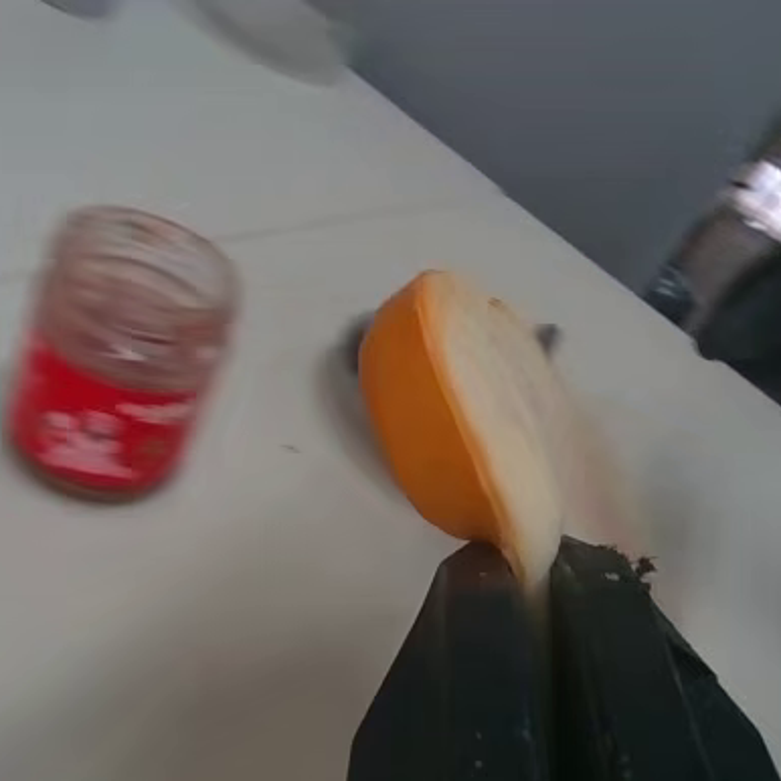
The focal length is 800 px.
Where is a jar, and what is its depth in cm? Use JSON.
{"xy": [134, 302], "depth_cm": 22.8}
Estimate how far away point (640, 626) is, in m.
0.072
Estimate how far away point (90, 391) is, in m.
0.239
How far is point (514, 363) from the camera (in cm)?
9.8
